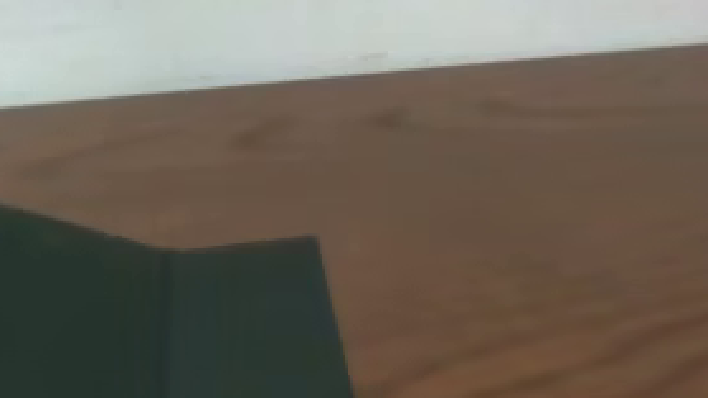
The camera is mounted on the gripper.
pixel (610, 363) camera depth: 35.0 cm
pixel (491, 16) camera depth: 62.2 cm
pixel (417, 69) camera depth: 61.9 cm
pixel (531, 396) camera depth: 33.4 cm
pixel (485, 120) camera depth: 54.5 cm
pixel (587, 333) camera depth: 36.7 cm
